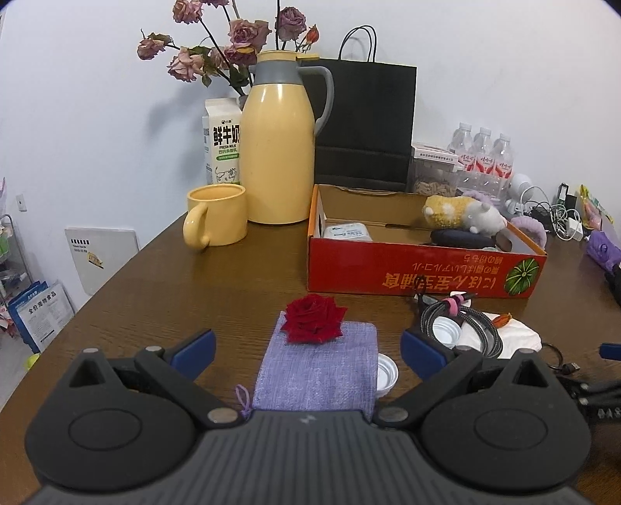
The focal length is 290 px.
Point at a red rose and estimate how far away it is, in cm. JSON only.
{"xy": [313, 319], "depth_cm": 24.9}
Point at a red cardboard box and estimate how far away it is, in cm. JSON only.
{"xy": [407, 272], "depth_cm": 31.7}
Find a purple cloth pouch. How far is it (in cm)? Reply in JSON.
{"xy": [318, 373], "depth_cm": 21.8}
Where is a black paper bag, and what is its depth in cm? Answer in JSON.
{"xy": [364, 124], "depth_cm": 56.3}
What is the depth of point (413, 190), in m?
0.613
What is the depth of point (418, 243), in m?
0.474
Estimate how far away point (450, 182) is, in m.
0.581
